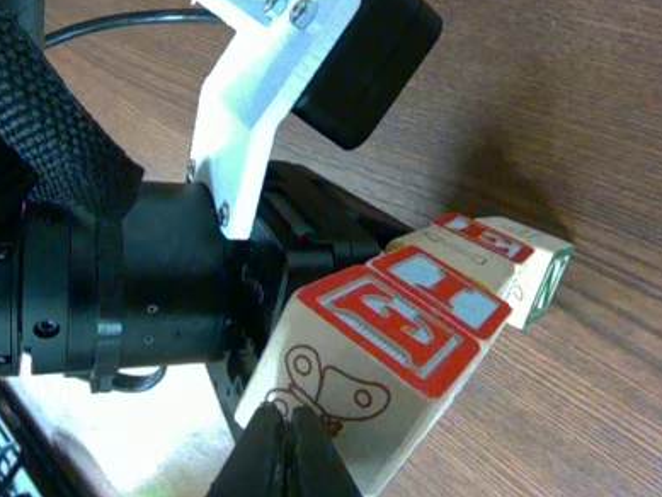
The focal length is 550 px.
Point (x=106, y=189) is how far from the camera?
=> 106 millimeters
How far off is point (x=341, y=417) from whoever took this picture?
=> 100 millimeters
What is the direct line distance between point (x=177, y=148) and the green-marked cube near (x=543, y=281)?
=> 238 millimeters
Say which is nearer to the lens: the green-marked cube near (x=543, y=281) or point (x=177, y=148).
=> the green-marked cube near (x=543, y=281)
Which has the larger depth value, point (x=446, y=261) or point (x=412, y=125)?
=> point (x=412, y=125)
